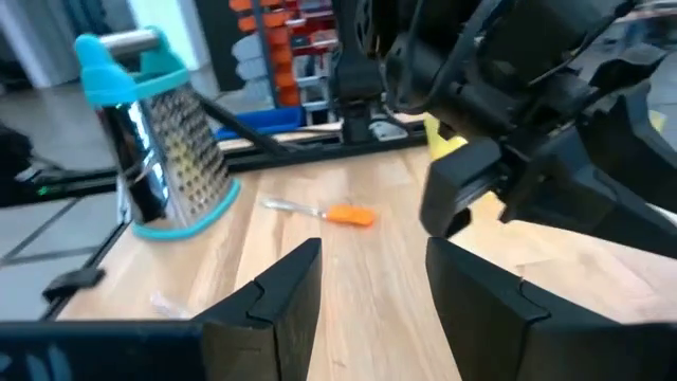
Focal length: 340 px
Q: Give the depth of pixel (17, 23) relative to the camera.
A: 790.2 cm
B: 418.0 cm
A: B: 418.0 cm
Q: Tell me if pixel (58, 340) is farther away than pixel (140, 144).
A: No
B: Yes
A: A: No
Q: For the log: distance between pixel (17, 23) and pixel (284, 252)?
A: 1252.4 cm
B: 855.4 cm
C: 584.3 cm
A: C: 584.3 cm
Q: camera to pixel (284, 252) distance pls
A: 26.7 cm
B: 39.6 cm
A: B: 39.6 cm
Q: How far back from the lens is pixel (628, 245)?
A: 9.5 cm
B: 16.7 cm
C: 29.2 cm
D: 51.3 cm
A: B: 16.7 cm
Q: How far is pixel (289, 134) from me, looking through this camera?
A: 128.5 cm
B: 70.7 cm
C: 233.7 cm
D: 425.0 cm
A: B: 70.7 cm
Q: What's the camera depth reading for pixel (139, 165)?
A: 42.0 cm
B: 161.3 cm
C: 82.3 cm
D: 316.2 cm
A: A: 42.0 cm
